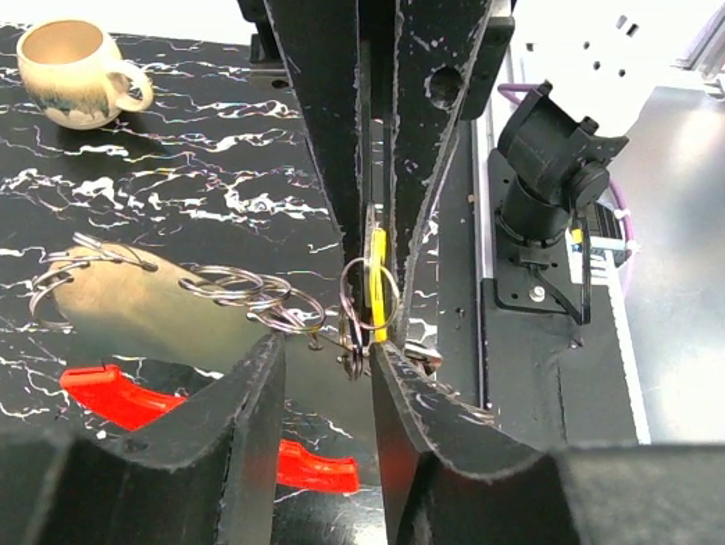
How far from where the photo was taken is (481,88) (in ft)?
0.541

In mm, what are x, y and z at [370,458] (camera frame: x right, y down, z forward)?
(6, 142, 412)

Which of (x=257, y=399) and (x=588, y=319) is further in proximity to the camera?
(x=588, y=319)

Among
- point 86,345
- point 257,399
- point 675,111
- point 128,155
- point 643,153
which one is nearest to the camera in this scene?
point 257,399

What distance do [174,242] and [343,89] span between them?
0.425m

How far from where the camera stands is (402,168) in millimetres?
134

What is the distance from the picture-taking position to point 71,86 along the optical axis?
0.518m

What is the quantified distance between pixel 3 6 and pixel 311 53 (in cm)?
83.6

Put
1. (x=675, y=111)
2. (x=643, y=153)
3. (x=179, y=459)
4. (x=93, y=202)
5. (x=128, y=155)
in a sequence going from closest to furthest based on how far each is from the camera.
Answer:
1. (x=179, y=459)
2. (x=93, y=202)
3. (x=128, y=155)
4. (x=643, y=153)
5. (x=675, y=111)

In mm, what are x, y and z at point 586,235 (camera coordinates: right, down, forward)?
(187, -31, 459)

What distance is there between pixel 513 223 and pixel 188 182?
1.075ft

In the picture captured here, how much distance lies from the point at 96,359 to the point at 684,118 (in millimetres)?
697

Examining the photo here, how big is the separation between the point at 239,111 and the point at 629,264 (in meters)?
0.446

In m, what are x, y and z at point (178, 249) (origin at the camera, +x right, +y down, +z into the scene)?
(-0.174, -0.022, 0.506)

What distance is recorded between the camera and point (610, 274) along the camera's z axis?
529mm

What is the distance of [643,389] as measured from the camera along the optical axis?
1.519 ft

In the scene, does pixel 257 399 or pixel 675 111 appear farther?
pixel 675 111

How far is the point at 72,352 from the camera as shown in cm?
44.0

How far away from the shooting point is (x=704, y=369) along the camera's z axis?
18.84 inches

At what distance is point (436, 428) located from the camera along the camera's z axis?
80 mm

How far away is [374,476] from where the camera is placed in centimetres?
40.5

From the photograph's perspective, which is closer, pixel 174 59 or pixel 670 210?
pixel 670 210

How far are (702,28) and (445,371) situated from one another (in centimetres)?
56.1
